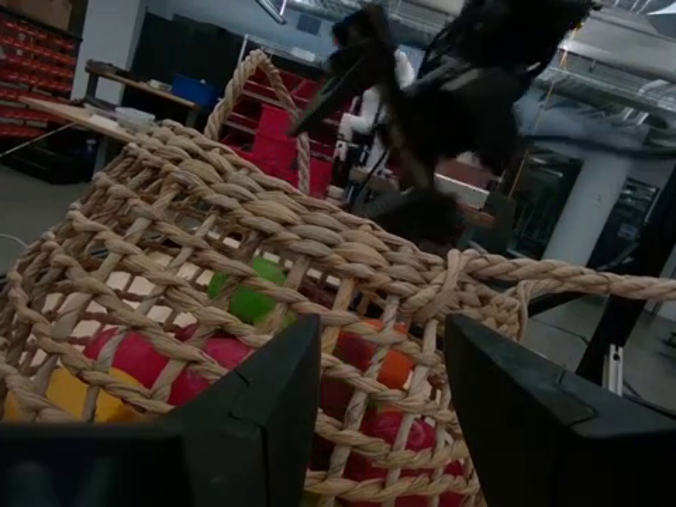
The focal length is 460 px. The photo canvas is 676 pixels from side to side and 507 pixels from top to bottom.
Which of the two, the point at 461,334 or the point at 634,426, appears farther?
the point at 461,334

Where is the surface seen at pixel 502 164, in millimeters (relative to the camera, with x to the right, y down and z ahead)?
(117, -63, 322)

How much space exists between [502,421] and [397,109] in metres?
0.288

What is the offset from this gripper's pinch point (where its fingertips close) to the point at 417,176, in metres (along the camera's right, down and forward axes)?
(0.049, -0.079, 0.241)

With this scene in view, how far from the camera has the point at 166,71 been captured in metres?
4.108

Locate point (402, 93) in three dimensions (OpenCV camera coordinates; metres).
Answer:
(0.046, -0.115, 0.327)

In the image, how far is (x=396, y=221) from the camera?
13.71 inches

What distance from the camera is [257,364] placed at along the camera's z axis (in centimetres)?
7.7

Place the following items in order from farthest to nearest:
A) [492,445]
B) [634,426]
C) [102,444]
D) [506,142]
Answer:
[506,142] > [492,445] > [634,426] > [102,444]

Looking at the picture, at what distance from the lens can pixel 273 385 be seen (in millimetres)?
69

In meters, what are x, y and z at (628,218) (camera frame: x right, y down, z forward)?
(2.933, -0.347, 4.505)

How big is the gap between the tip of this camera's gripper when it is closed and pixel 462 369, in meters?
0.022

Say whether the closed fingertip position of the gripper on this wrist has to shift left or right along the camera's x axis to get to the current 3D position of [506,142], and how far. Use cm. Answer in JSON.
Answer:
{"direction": "right", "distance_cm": 10.4}

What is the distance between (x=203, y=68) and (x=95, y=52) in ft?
3.069

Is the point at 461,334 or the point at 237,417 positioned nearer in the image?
the point at 237,417

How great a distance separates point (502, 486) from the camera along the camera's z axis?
7.6cm

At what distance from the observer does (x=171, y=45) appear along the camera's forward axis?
162.01 inches

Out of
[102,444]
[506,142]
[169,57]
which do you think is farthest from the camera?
[169,57]

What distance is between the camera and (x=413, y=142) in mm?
339

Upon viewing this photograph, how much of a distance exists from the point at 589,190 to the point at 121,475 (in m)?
5.176

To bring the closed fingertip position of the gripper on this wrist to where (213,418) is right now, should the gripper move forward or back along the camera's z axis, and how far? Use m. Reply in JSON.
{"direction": "back", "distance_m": 0.049}

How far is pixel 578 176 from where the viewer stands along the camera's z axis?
453.3cm

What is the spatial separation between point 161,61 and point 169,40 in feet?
0.671

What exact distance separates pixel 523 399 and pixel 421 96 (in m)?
0.295

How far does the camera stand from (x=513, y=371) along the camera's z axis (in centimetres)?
7.4

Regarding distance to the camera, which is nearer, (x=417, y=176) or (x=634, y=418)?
(x=634, y=418)

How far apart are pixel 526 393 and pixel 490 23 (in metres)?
0.329
